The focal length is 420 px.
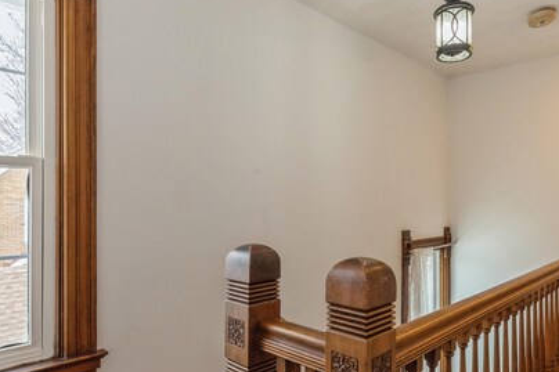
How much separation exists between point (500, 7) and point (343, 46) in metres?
1.12

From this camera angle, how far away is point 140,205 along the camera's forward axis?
2.07 meters

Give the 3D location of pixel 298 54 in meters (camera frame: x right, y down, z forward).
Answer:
(0.14, -0.87, 2.88)

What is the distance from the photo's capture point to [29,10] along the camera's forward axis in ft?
6.29

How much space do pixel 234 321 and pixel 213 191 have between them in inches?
49.4

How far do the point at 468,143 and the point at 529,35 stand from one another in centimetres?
120

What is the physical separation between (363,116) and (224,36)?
1338mm

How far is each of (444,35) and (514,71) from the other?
230 cm

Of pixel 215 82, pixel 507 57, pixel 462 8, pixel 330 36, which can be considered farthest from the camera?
pixel 507 57

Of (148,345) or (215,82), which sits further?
(215,82)

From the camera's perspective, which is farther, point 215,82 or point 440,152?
point 440,152

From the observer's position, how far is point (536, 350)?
1.86 metres

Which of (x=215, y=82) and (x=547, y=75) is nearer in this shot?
(x=215, y=82)

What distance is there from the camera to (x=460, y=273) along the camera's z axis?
4102mm

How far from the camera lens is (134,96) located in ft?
6.89

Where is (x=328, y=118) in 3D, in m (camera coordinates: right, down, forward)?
(0.37, -0.49, 3.06)

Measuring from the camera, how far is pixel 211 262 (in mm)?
2306

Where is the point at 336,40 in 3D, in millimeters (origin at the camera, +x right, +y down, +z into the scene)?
(441, -1072, 3171)

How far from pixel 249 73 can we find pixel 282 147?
1.59 ft

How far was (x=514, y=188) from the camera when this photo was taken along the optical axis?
12.4 ft

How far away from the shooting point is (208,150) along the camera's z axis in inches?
92.4

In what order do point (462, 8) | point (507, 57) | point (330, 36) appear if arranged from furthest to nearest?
point (507, 57) > point (330, 36) > point (462, 8)

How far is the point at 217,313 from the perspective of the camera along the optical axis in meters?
2.30
